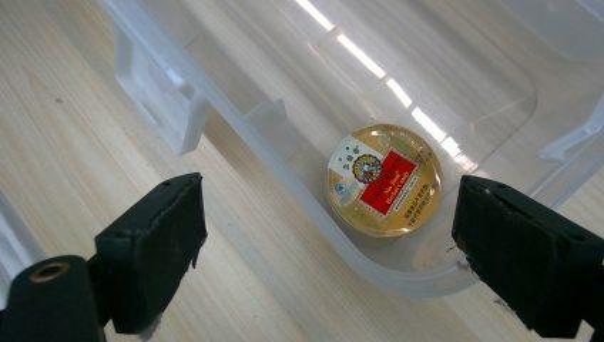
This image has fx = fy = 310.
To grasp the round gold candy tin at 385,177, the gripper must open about 2.7 inches.
